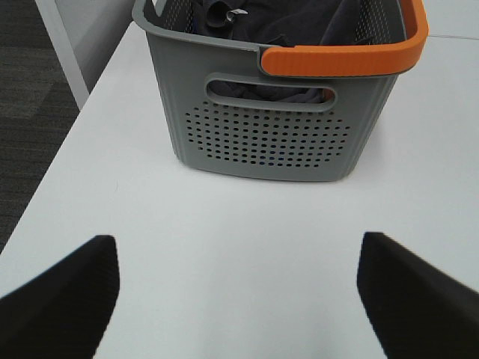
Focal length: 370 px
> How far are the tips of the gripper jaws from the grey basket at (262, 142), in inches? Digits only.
11.0
